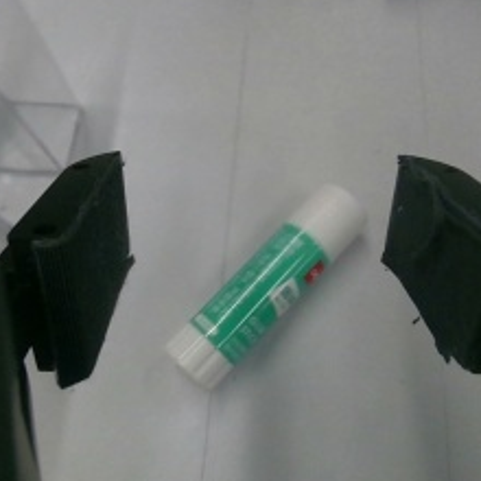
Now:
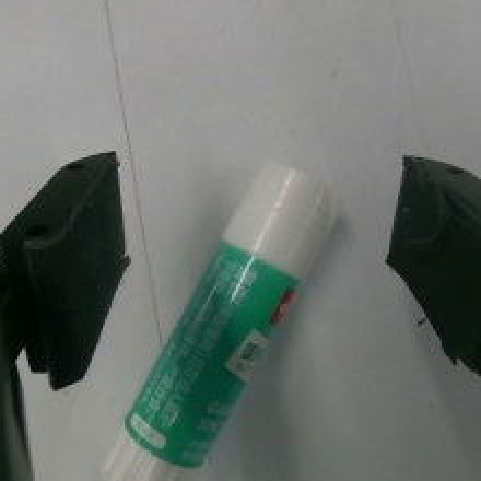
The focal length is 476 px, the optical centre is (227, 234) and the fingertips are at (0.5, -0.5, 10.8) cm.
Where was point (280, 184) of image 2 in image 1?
[326, 198]
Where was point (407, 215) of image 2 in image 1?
[402, 214]
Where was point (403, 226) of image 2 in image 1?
[398, 225]
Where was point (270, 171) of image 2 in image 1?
[321, 190]
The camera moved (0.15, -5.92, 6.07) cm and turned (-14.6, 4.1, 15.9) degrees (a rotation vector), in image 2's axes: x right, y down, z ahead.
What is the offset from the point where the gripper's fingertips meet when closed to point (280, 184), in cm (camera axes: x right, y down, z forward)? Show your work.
Same point in image 1: (326, 198)
Lens distortion: small
Without the rotation = (326, 198) rotated by (14.6, -4.1, -15.9) degrees = (264, 51)
Parallax in y = 51 − 184 = -133 px
Pixels from centre = 51 − 234 = -183 px
Depth = (focal length × move down − pixels from centre × move ahead) / parallax = (476 × (-5.92) − (-183) × 6.07) / (-133) = (-2817.92 − (-1110.81)) / (-133) = -1707.11 / (-133) = 12.8 cm
Right of the camera = (x − centre x) × depth / focal length = (280 − 227) × 12.8 / 476 = 1.4 cm
Down from the camera = (y − centre y) × depth / focal length = (184 − 234) × 12.8 / 476 = -1.3 cm
Offset = (right, down, depth) − fingertips = (1.4, -1.3, 12.8) − (0.5, -0.5, 10.8) = (0.9, -0.8, 2.0) cm
If I closed now, would that point be between the fingertips? no
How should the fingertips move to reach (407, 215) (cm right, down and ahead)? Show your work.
Same point in image 1: (402, 214)
Lens distortion: small
Without the rotation = (402, 214) rotated by (14.6, -4.1, -15.9) degrees = (344, 47)
Parallax in y = 47 − 215 = -168 px
Pixels from centre = 47 − 234 = -187 px
Depth = (focal length × move down − pixels from centre × move ahead) / parallax = (476 × (-5.92) − (-187) × 6.07) / (-168) = (-2817.92 − (-1135.09)) / (-168) = -1682.83 / (-168) = 10.0 cm
Right of the camera = (x − centre x) × depth / focal length = (407 − 227) × 10.0 / 476 = 3.8 cm
Down from the camera = (y − centre y) × depth / focal length = (215 − 234) × 10.0 / 476 = -0.4 cm
Offset = (right, down, depth) − fingertips = (3.8, -0.4, 10.0) − (0.5, -0.5, 10.8) = (3.3, 0.1, -0.8) cm
If I closed now, would that point be between the fingertips? maybe
